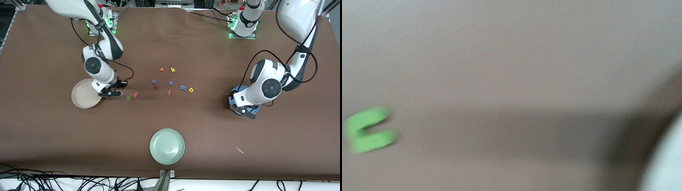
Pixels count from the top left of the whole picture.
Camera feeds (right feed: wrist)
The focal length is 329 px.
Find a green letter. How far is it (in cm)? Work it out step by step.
Pixel: (355, 132)
Endpoints: (363, 110), (376, 150)
Size in the image = √((376 − 363)² + (150 − 110)²) = 42 px
Real size ≈ 2.5 cm
Depth = focal length × real size ÷ size in the image = 329 × 2.5 ÷ 42 = 19.6 cm
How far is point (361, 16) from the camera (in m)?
0.186
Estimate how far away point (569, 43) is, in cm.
18.6
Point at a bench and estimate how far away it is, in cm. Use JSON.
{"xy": [462, 27], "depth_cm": 18.6}
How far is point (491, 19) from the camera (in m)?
0.184
